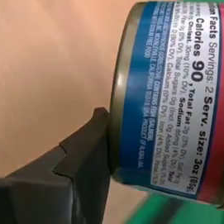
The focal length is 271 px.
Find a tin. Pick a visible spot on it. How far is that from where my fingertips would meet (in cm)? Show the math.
Where the fingertips would meet: at (165, 122), depth ≈ 10.9 cm
Tin: at (183, 92), depth ≈ 8.0 cm
Ahead = object depth - fingertip depth = 8.0 - 10.9 = -2.9 cm
Right of the fingertips ≈ 0.2 cm
Down from the fingertips ≈ -1.4 cm
Straight-line distance = √(ahead² + right² + down²) = √((-2.9)² + 0.2² + (-1.4)²) = 3.2 cm
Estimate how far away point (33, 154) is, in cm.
14.5
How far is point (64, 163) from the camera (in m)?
0.065
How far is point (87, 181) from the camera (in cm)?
7.5
